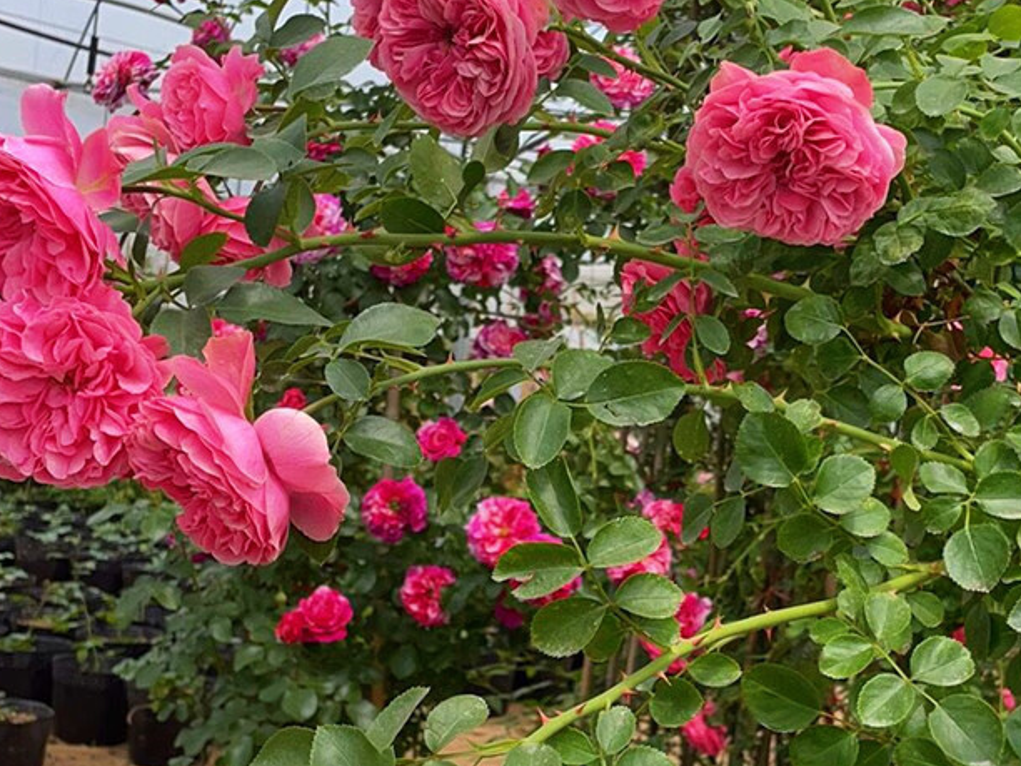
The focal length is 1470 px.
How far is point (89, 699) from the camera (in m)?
4.832
